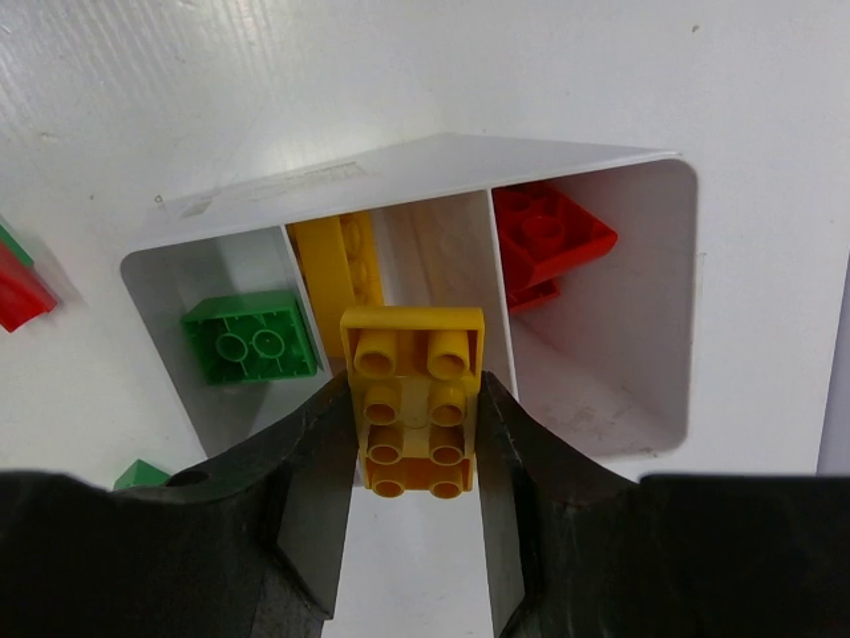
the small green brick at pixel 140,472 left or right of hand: Left.
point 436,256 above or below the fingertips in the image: Above.
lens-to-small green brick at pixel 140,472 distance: 236 millimeters.
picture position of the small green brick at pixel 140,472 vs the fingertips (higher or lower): Lower.
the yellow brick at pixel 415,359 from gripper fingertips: 15 millimeters.
